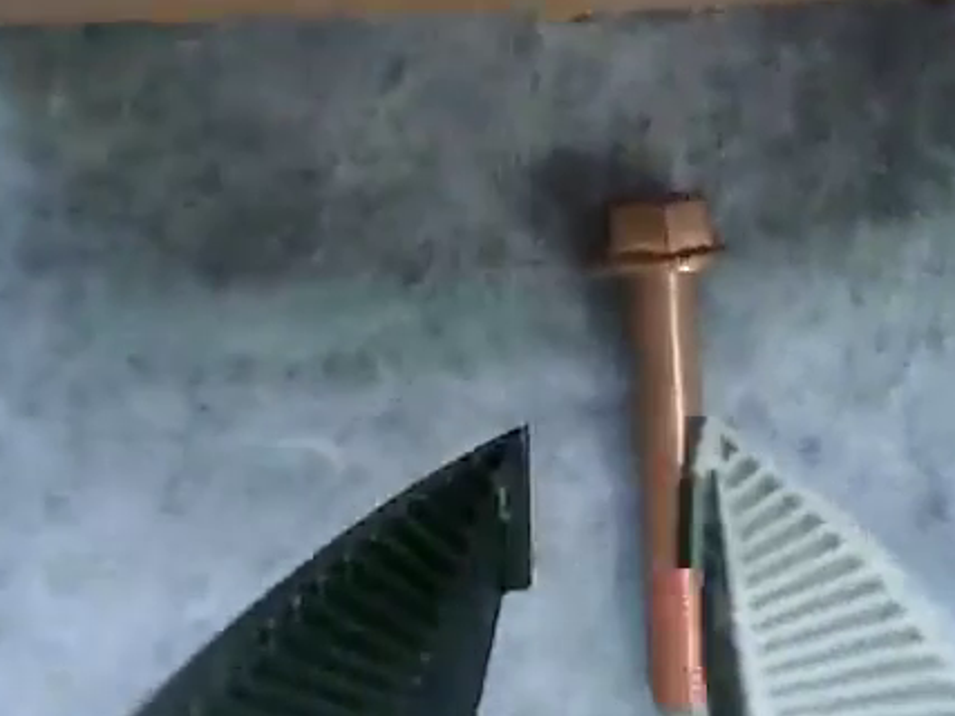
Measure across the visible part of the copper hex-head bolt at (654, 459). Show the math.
Real size: about 6.3 cm
Opposite edges: (648, 644), (663, 199)
Size in pixels = sqrt((663 - 648)^2 + (644 - 199)^2) = 445 px
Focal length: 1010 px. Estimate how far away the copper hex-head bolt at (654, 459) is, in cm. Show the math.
Distance = focal length * real size / size in pixels = 1010 * 6.3 / 445 = 14.3 cm
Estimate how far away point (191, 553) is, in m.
0.133
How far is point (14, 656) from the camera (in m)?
0.131
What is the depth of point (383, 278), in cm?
13.3
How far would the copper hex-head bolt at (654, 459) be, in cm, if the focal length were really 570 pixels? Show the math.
Distance = focal length * real size / size in pixels = 570 * 6.3 / 445 = 8.1 cm
